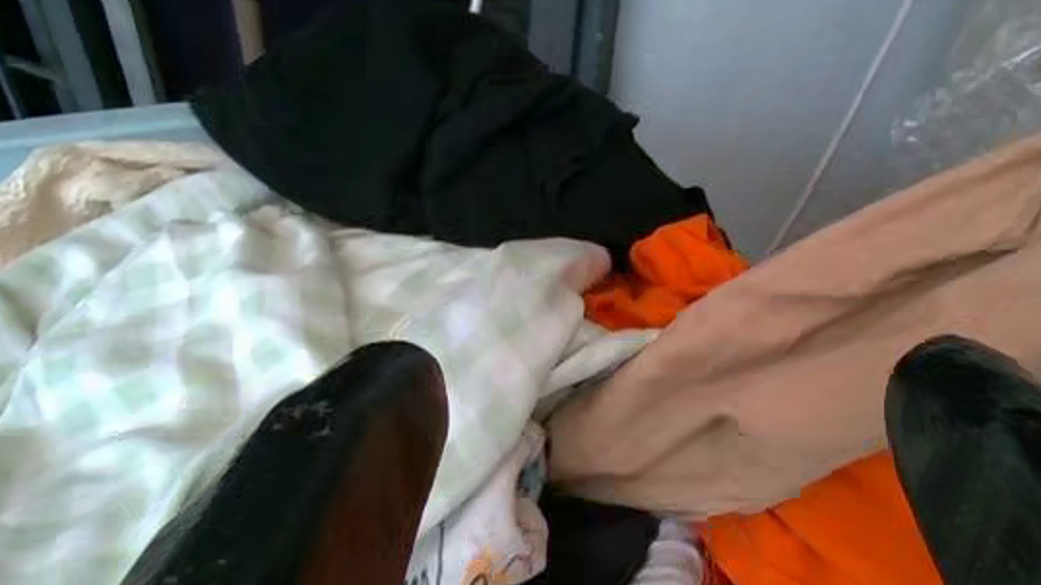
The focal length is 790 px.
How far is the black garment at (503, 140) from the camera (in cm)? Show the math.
Physical span ≈ 21.8 cm
Endpoints: (242, 78), (672, 181)
Span in the image = √((672 - 242)² + (181 - 78)²) = 442 px
Depth = focal length × physical span / span in the image = 790 × 21.8 / 442 = 39.0 cm
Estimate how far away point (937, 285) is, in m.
0.239
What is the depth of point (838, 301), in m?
0.245
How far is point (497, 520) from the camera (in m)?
0.259
